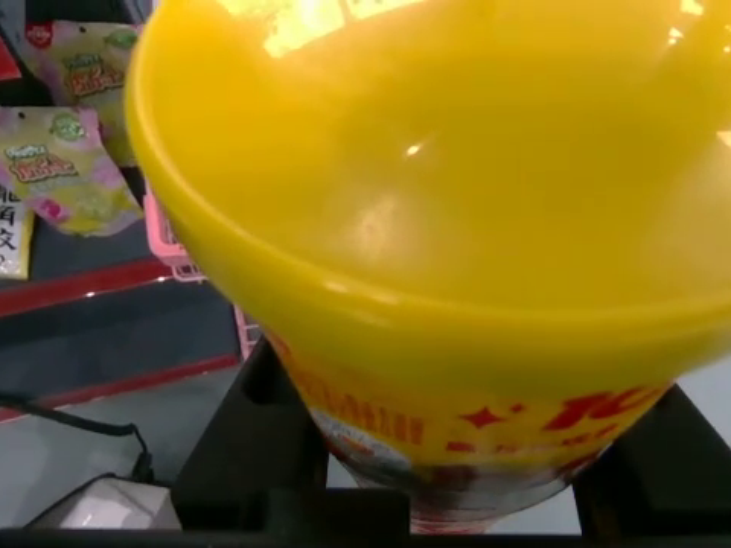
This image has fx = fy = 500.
z offset the surface at 64,242 from the surface at 44,130: 14 cm
the surface at 25,233–the surface at 44,130 distance: 20 cm
depth of the surface at 125,358: 110 cm
range to the surface at 111,212: 74 cm
3D dist the surface at 150,352 to the surface at 160,449: 22 cm
